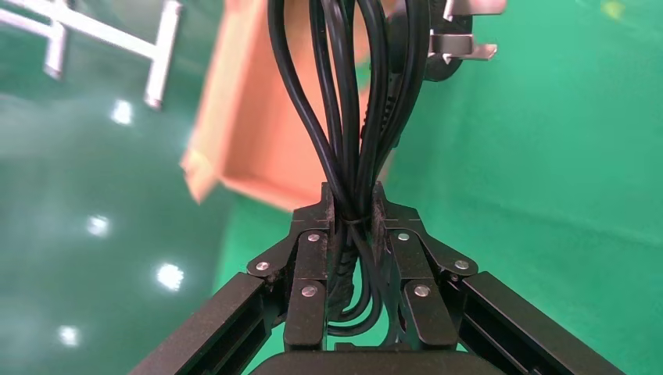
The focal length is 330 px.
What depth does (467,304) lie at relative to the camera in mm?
101

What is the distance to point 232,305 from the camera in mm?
89

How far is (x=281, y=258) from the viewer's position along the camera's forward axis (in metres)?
0.109

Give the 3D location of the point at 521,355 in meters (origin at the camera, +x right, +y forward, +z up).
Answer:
(0.049, 0.085, -0.042)

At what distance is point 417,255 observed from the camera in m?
0.108

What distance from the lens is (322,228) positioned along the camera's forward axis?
0.410 feet

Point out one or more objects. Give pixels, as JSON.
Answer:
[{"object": "coiled power cord", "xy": [352, 102]}, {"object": "plug", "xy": [449, 47]}, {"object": "box floor", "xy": [291, 148]}]

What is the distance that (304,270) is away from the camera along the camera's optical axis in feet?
0.330

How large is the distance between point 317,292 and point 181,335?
34mm

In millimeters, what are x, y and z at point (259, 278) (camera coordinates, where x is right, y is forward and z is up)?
(-20, 99, -27)

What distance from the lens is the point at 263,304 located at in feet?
0.327

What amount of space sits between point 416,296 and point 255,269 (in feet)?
0.159

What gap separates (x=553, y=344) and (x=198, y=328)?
0.083 meters

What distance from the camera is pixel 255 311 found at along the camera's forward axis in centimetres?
9.7
